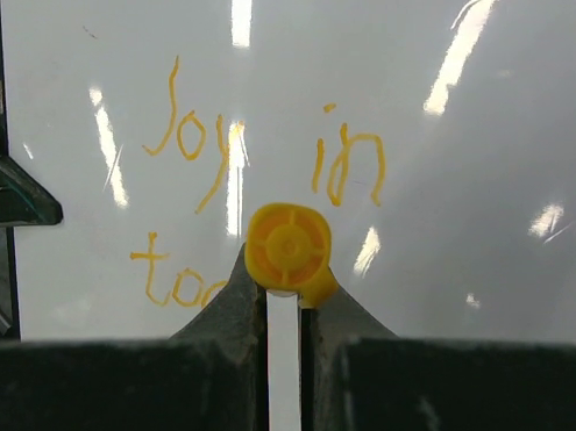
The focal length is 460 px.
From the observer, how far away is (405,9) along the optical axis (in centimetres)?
17.7

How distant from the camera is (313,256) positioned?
7.3 cm

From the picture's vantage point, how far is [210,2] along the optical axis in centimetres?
20.8

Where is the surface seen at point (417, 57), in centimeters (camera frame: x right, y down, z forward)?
(5.2, -6.3, 17.9)

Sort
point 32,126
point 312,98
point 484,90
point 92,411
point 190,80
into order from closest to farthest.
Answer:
1. point 92,411
2. point 484,90
3. point 312,98
4. point 190,80
5. point 32,126

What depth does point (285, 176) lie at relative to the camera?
0.699 feet

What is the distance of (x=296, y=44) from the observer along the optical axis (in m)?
0.20

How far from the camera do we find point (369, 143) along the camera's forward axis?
0.638 ft

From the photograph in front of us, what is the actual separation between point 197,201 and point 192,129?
0.04 meters

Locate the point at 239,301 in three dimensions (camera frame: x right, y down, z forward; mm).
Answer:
(-12, 21, 112)

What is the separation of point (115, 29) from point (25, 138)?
9.5 cm

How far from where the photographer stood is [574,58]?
15.9 cm

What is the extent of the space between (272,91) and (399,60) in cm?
5.8

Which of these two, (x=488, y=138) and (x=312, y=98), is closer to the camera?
(x=488, y=138)

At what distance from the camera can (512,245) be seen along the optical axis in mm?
181

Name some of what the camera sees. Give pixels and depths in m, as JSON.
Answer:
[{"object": "orange-capped marker", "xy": [291, 249], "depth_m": 0.074}]

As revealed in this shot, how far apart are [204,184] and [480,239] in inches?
5.21

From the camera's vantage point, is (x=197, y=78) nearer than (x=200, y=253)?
Yes
